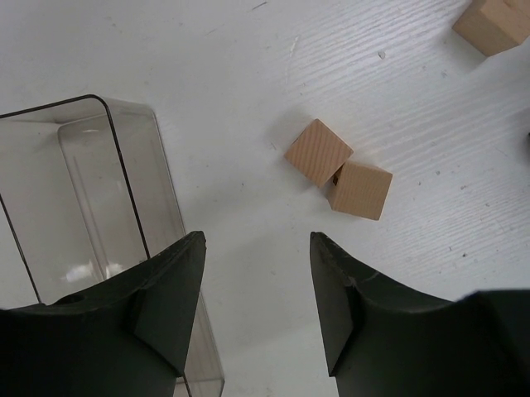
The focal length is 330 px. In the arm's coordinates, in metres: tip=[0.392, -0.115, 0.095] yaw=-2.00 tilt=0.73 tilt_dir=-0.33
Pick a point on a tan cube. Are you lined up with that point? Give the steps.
Tan cube: pixel (319, 152)
Where the gripper would land if lowered straight down: (269, 207)
Error right in the image ≈ 0.032 m
Error up in the image ≈ 0.038 m
Image right, in the arm's axes = (cos(yaw), sin(yaw)) = (cos(-2.00), sin(-2.00)) = (-0.416, -0.909)
Image up, in the arm's axes = (-sin(yaw), cos(yaw)) = (0.909, -0.416)
Move = error right · image right + error up · image up = 0.032 · (-0.416, -0.909) + 0.038 · (0.909, -0.416) = (0.021, -0.045) m
New position = tip + move = (0.392, -0.115) + (0.021, -0.045) = (0.413, -0.160) m
Distance to move = √(0.021² + (-0.045)²) = 0.050 m
Lined up (within 0.02 m)? 0.050 ≥ 0.02, so no
